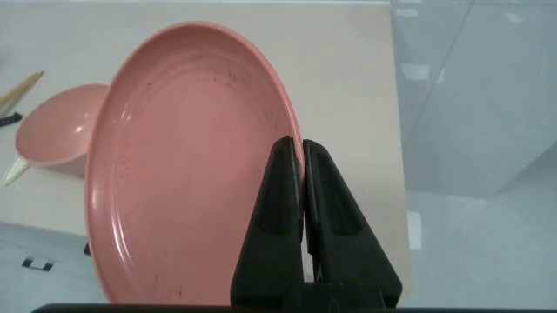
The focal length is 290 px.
**nearer the camera? the pink plate at (x=188, y=156) or the pink bowl at (x=53, y=137)
(A) the pink plate
(B) the pink bowl**
(A)

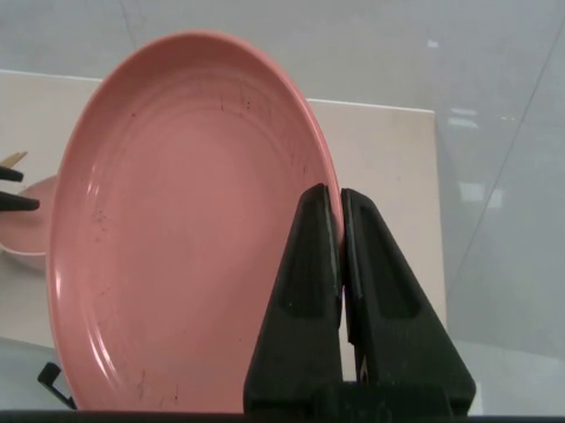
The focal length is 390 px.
**nearer the camera? the spot at pixel (x=472, y=334) or the pink plate at (x=192, y=235)
(A) the spot at pixel (x=472, y=334)
(B) the pink plate at (x=192, y=235)**
(B)

